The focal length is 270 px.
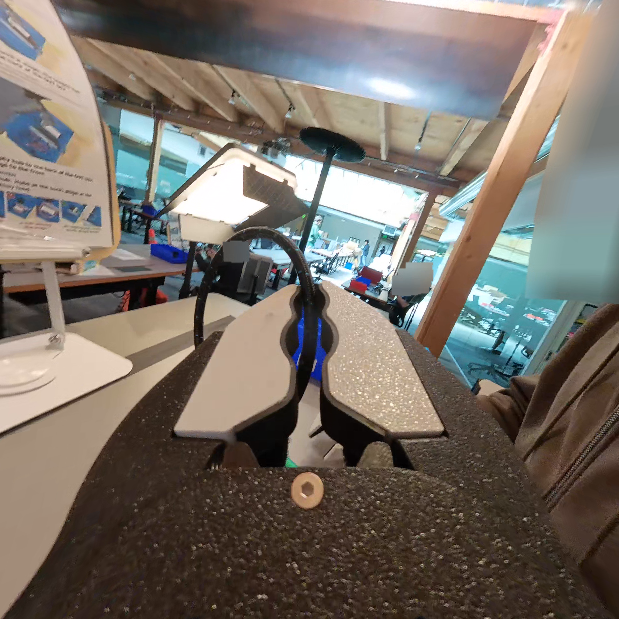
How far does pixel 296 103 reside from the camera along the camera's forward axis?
15.806 ft

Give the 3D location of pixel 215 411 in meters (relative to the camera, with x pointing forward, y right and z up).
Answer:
(0.068, -0.024, -0.026)

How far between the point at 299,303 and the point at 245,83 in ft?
19.33

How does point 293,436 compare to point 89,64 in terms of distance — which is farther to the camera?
point 89,64

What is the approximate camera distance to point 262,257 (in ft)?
7.00

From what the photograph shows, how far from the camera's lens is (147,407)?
0.227 feet

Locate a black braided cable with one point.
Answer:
(302, 265)

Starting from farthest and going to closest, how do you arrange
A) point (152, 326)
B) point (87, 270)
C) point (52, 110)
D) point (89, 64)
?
point (89, 64)
point (87, 270)
point (152, 326)
point (52, 110)

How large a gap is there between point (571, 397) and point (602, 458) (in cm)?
8.8

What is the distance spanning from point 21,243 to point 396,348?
48.6 cm

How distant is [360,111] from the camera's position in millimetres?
4455

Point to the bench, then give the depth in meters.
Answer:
(133, 333), 0.537 meters

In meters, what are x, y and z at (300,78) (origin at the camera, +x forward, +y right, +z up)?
(1.917, -0.065, 1.653)

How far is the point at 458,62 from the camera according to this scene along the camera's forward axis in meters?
1.67

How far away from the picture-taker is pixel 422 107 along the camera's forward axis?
177.9 centimetres

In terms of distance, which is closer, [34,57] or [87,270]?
[34,57]

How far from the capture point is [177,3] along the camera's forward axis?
2119 millimetres

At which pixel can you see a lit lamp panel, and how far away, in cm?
[227,190], 62.9 cm

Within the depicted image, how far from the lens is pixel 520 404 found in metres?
0.43

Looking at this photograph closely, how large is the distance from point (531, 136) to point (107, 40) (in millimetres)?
3695
